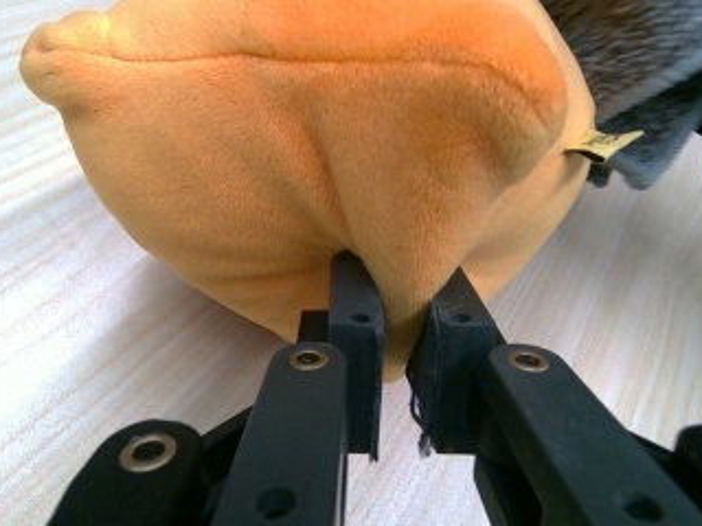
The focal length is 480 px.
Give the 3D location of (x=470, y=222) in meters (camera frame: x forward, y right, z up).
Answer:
(0.084, 0.021, 0.007)

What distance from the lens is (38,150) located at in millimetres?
174

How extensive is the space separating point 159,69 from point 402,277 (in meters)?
0.057

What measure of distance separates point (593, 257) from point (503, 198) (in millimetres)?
169

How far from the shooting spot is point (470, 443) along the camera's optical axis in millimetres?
81

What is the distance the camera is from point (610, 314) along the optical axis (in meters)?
0.216

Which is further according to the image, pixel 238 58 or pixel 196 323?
pixel 196 323

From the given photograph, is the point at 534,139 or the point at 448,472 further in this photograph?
the point at 448,472

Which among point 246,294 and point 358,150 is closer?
point 358,150

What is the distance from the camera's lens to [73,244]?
156 millimetres

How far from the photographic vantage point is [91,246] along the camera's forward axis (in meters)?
0.158

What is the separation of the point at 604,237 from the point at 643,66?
11.4 cm

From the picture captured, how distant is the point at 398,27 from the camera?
74mm

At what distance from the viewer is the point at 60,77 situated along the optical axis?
0.272ft

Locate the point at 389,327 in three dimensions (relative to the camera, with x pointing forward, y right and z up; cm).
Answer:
(9.2, 0.7, -1.2)

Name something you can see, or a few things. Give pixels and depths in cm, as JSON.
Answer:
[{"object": "small yellow tag", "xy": [606, 143], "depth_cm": 10.2}, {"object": "orange plush", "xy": [301, 154], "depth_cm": 9.5}, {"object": "grey cloth", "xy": [641, 44], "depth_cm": 15.1}]

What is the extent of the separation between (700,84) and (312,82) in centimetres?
14.7

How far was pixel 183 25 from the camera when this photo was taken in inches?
3.20
